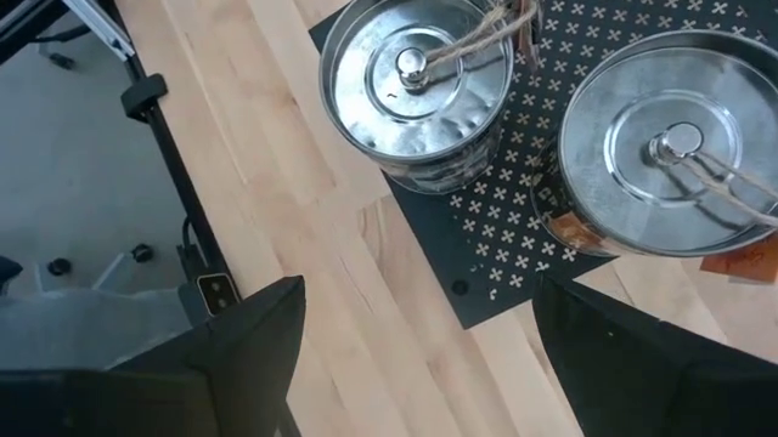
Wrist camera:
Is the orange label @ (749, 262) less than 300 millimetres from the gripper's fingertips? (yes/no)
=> Yes.
